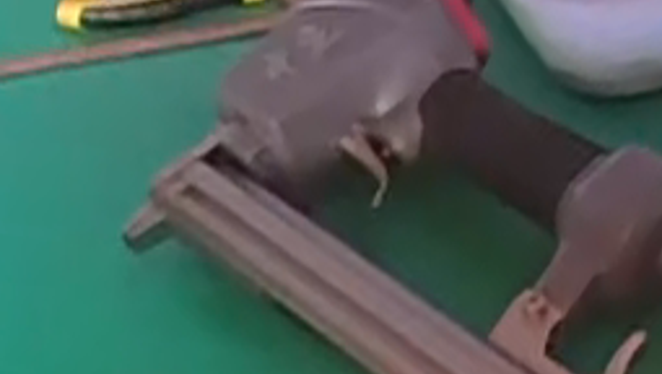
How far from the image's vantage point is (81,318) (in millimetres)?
597

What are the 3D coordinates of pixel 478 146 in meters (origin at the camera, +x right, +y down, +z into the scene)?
(0.054, -0.015, 0.584)

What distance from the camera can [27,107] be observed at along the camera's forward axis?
702 mm

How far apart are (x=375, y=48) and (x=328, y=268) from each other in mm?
94

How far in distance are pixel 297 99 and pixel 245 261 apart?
67 millimetres

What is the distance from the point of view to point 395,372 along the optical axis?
527 millimetres

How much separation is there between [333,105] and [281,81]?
21 mm

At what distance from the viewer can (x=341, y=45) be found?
60.1 cm

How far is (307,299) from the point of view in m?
0.55

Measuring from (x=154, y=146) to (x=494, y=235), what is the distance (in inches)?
6.98

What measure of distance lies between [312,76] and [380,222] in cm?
6.2

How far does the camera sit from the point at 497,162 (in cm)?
58.2

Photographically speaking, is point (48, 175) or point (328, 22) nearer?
point (328, 22)

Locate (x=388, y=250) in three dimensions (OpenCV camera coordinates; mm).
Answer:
(20, 22, 570)

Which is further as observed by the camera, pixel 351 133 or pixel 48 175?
pixel 48 175

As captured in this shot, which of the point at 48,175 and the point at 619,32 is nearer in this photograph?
the point at 619,32

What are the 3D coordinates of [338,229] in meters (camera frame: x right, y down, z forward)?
(0.003, 0.015, 0.582)

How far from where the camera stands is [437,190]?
0.58 meters

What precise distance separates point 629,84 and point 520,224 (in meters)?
0.10

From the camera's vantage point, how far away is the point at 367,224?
58.2 cm

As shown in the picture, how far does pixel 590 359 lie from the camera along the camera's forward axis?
0.54 m
